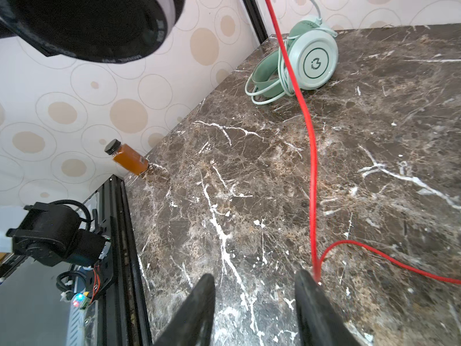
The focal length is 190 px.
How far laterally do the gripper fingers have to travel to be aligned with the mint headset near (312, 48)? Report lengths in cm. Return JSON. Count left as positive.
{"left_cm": -11.2}

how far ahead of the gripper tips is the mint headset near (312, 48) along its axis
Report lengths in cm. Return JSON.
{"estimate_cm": 35.9}

